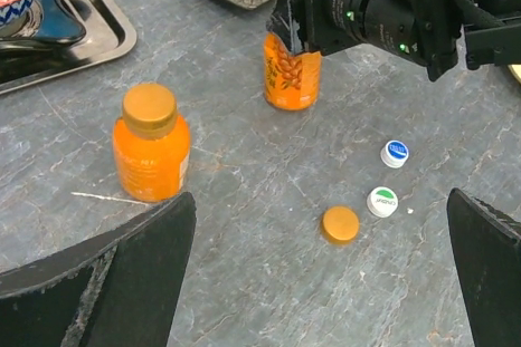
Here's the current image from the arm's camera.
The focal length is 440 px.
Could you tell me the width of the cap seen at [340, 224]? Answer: Roughly 4.1 cm.
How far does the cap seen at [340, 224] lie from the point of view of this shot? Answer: Roughly 44.7 cm.
